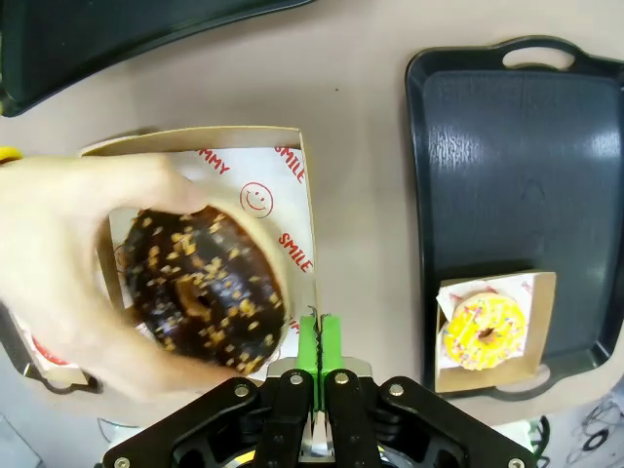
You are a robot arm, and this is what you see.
the spot at (211, 161) → the spot at (389, 223) length (millimeters): 226
the spot at (540, 44) depth estimate (millimeters): 237
lens-to-spot at (323, 362) distance (millimeters): 115
